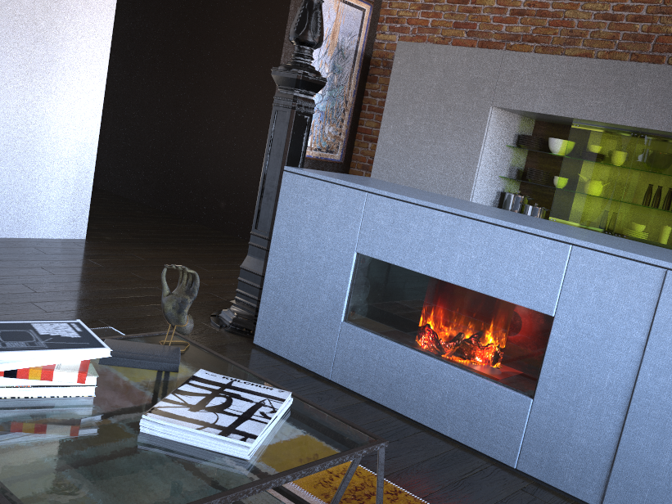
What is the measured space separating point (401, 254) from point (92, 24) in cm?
295

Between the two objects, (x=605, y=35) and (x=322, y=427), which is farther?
(x=605, y=35)

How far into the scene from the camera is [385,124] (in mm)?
5721

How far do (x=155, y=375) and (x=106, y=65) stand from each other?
3623 millimetres

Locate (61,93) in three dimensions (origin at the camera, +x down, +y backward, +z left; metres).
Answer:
(-0.99, -4.62, 1.71)

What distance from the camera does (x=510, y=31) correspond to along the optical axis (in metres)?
5.80

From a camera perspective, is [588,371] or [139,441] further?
[588,371]

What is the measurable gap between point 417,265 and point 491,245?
0.32 meters

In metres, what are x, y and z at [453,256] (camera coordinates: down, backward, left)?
(0.02, -2.66, -0.43)

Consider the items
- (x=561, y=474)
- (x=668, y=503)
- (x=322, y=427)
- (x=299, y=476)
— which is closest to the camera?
(x=299, y=476)

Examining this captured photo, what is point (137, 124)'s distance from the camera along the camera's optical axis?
23.5 feet

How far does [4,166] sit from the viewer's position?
4461mm

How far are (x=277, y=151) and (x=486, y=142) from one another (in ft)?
7.16

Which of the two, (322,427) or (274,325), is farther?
(274,325)

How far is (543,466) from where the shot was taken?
2.43m

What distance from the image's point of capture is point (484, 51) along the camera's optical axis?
515 cm

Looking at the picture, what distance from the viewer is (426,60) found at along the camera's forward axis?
548 cm

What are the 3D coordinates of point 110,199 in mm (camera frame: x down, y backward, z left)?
(-502, -6997, 2145)

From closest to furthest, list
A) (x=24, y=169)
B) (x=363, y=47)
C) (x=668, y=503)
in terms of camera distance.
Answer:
(x=668, y=503) → (x=24, y=169) → (x=363, y=47)

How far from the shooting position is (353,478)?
7.27 ft

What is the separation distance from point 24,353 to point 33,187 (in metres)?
3.52

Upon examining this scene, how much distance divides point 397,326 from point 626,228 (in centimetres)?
266

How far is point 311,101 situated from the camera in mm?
3502
